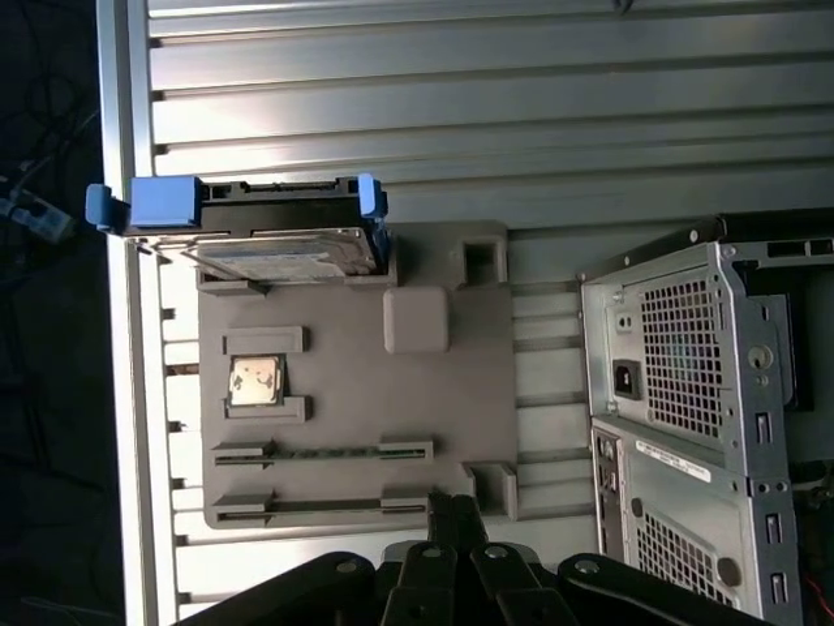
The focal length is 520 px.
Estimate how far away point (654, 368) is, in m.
0.295
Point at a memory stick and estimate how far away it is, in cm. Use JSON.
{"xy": [325, 453], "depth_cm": 34.5}
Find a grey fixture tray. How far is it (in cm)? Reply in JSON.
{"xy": [445, 391], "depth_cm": 36.0}
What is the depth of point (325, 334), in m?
0.359
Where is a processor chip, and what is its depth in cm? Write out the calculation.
Position in the image: (256, 381)
Edges: (230, 380), (280, 380)
Apparent size = 280 - 230 = 50 px
Real size: about 3.4 cm
Distance from the camera = focal length * real size / apparent size = 520 * 3.4 / 50 = 35.4 cm
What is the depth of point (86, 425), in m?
1.141
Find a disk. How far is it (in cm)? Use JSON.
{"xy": [261, 234], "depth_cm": 21.4}
